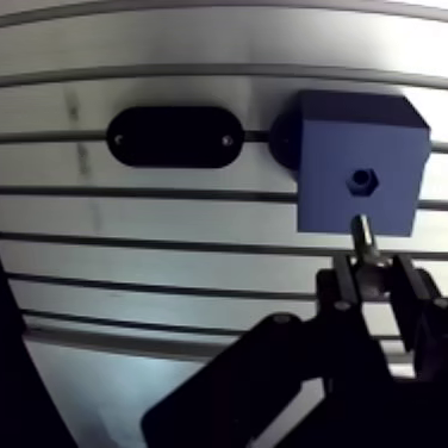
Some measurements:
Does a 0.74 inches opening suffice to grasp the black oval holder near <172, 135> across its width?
no
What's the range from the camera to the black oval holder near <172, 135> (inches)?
12.5
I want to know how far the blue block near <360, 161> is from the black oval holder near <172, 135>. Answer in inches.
5.5
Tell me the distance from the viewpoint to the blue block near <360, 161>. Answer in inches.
10.4
